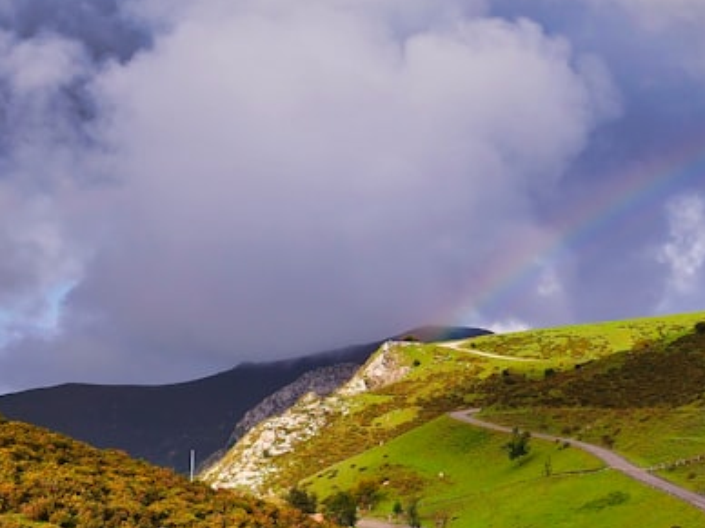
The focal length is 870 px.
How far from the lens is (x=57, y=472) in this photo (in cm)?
3375

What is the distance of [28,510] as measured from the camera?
98.1 feet

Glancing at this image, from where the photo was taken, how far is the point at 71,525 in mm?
29948

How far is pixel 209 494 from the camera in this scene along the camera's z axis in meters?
38.6
